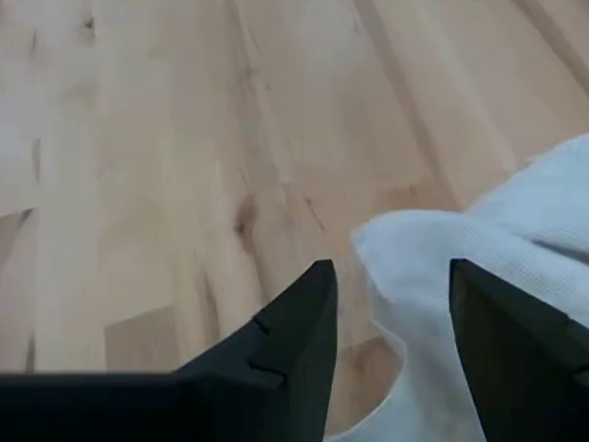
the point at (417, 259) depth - 0.195 m
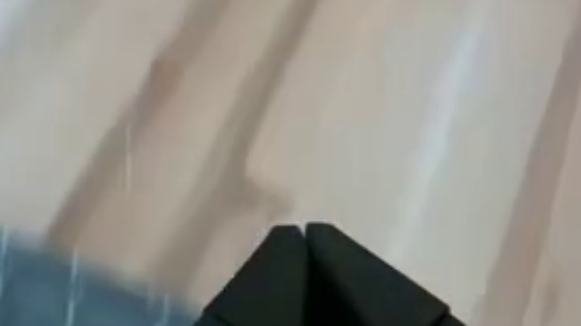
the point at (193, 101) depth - 0.291 m
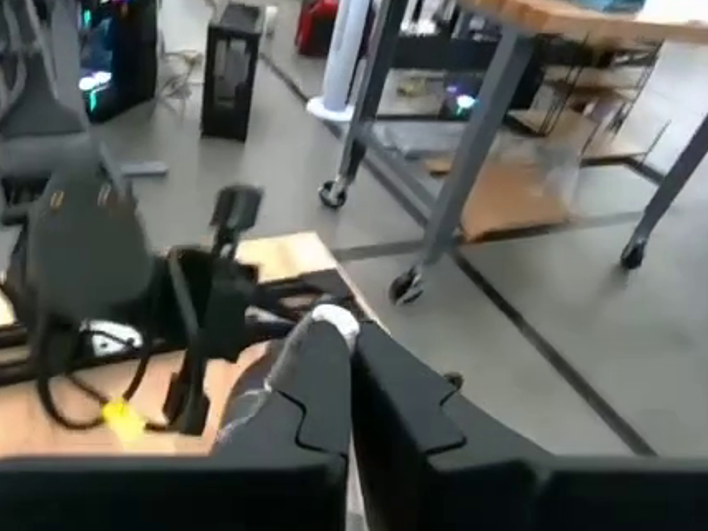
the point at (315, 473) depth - 0.035 m
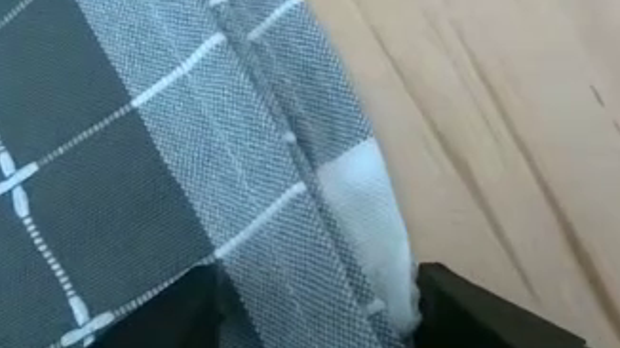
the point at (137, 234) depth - 0.114 m
